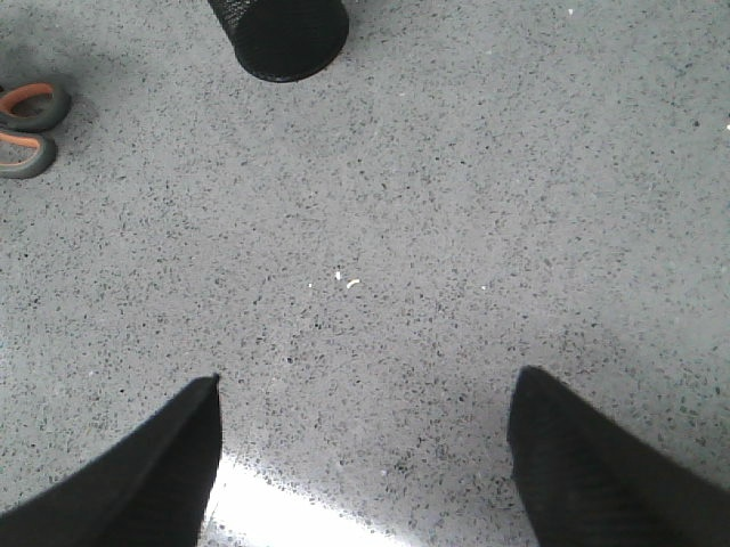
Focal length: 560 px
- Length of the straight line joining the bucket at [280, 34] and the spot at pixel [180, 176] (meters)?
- 0.114 m
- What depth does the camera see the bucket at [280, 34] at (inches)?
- 14.5 in
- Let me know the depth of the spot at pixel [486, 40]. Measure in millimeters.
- 369 mm
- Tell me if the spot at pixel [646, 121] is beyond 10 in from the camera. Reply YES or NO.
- YES
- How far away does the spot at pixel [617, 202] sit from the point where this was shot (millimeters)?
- 317 mm
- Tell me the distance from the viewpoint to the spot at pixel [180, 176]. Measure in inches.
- 14.6 in
